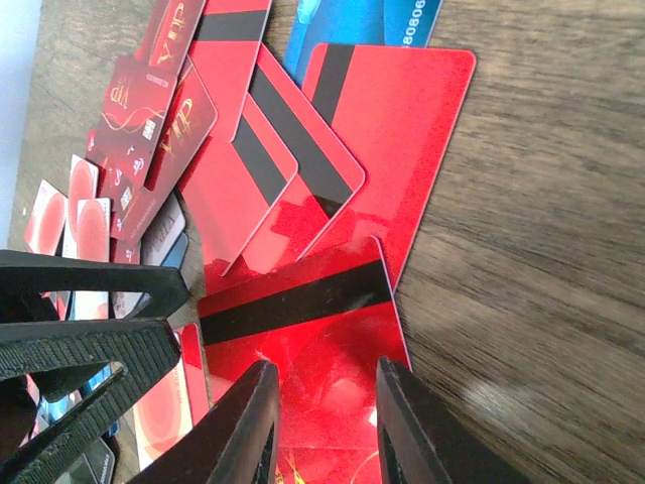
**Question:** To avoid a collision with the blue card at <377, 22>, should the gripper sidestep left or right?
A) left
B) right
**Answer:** A)

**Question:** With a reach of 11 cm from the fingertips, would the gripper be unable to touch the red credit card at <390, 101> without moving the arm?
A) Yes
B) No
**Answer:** B)

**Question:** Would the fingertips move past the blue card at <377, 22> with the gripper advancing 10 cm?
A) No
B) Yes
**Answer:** B)

